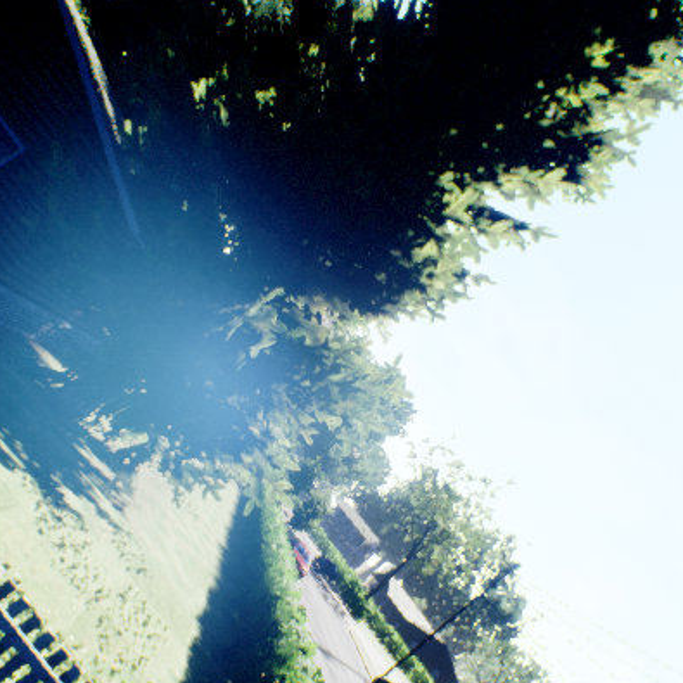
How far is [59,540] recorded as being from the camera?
9.00m

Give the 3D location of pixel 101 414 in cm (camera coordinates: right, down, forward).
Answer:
(-531, 162, 1180)

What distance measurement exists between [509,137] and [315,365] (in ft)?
25.0

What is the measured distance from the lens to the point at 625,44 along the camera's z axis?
16625 millimetres

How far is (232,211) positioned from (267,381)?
13.9 feet

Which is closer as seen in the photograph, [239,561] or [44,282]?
[44,282]

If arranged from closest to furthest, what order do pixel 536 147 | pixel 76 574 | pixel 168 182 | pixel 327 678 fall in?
pixel 76 574, pixel 168 182, pixel 536 147, pixel 327 678

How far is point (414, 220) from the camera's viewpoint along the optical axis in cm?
1351

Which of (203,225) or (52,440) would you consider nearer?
(203,225)

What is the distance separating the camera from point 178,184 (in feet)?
46.8

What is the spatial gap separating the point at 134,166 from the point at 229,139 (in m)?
4.23

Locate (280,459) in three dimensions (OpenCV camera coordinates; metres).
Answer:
(-1.65, 3.19, 14.51)

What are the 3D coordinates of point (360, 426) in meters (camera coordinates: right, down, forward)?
(0.51, 2.46, 15.59)

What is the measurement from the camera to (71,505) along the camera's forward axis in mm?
10523

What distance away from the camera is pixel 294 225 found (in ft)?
46.0

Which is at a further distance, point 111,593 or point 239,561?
point 239,561

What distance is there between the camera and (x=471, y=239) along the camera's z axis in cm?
1475

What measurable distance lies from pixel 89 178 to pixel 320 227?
224 inches

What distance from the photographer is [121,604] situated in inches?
369

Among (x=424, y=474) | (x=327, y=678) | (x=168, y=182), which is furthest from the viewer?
(x=424, y=474)

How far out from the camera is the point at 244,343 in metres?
11.8

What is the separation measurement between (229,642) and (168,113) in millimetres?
12991

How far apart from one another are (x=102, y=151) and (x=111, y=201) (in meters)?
1.21
